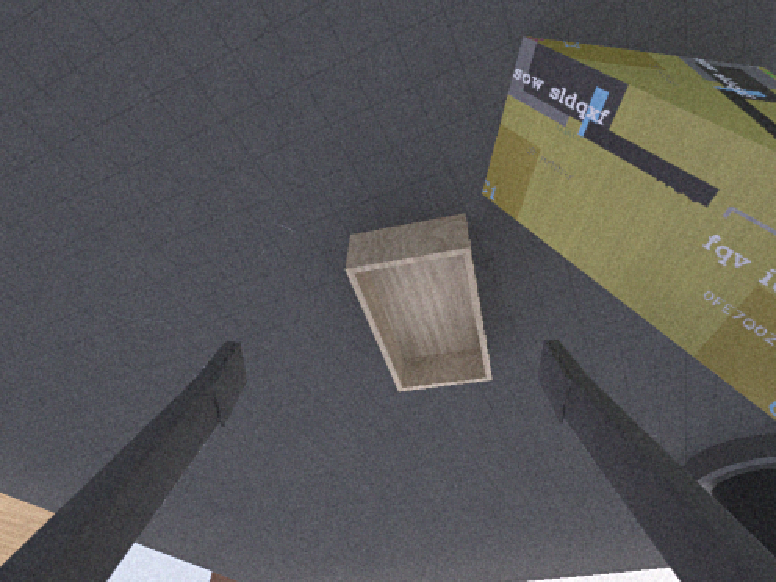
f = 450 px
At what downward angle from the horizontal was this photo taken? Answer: Around 46 degrees.
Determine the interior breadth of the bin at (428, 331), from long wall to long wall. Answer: Around 4.6 centimetres.
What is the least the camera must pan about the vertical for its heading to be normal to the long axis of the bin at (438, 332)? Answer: Around 75 degrees.
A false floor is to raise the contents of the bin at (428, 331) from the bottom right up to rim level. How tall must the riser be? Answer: Around 2.1 centimetres.
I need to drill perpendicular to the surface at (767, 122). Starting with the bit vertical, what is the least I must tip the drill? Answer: Around 90 degrees.
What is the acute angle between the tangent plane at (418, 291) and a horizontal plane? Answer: Around 0 degrees.
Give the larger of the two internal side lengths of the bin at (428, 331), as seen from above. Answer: Around 8.8 centimetres.
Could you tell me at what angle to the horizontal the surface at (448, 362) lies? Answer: Around 90 degrees.
